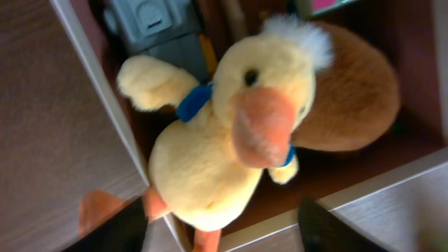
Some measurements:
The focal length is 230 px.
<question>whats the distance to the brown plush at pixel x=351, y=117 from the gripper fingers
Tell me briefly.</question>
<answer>9.2 cm from the fingertips.</answer>
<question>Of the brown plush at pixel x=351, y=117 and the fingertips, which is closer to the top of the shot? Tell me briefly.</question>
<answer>The brown plush at pixel x=351, y=117 is nearer the top of the shot than the fingertips.</answer>
